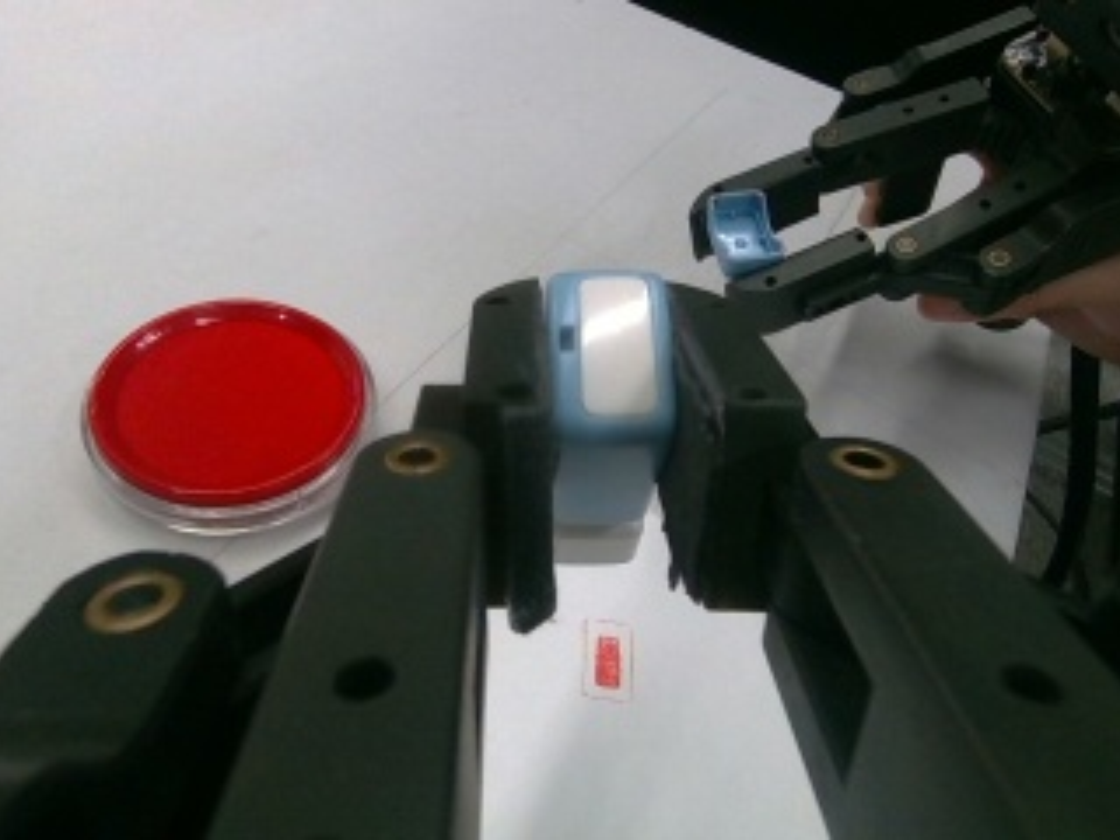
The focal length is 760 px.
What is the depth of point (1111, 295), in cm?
21.9
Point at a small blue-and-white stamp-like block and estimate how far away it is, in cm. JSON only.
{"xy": [603, 306], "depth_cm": 9.8}
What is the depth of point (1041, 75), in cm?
20.4
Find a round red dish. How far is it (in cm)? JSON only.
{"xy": [229, 393], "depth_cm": 22.0}
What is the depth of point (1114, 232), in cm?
19.6
